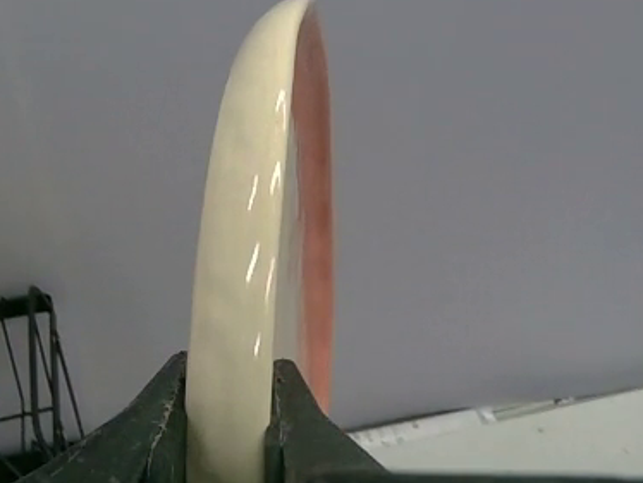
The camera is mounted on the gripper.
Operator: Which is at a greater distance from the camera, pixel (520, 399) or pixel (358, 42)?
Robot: pixel (520, 399)
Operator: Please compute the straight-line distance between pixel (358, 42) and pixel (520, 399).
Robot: ~46.2cm
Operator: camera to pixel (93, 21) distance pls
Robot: ~41.3cm
